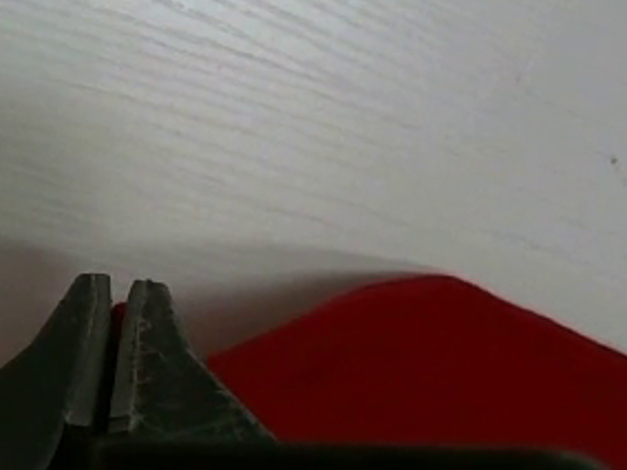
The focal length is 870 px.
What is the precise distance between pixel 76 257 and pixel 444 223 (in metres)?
0.087

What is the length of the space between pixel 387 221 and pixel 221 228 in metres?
0.040

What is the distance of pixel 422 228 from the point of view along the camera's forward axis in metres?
0.212

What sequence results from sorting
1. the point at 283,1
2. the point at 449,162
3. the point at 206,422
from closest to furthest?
the point at 206,422 → the point at 283,1 → the point at 449,162

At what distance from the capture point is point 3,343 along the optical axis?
0.608ft

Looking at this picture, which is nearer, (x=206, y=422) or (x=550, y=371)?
(x=206, y=422)

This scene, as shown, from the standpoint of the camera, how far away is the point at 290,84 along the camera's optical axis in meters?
0.194

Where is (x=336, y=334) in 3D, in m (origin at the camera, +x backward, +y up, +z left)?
(-0.208, -0.023, -0.005)

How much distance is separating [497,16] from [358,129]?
0.041m

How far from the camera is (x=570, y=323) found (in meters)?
0.231

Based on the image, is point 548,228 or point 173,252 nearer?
point 173,252

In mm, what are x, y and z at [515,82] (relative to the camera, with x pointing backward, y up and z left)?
(-211, 36, -46)

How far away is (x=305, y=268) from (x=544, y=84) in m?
0.071

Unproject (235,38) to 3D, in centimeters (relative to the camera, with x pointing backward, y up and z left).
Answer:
(-18.8, 4.3, 1.7)

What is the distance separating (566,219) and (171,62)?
104 mm

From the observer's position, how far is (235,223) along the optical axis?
19.7 centimetres

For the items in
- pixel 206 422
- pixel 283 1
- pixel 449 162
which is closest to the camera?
pixel 206 422

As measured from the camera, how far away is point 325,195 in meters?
0.202

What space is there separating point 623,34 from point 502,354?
0.081 m

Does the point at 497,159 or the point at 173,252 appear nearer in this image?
the point at 173,252

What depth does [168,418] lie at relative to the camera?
0.086 m

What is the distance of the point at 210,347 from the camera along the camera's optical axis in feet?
0.662

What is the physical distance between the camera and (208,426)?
0.085m
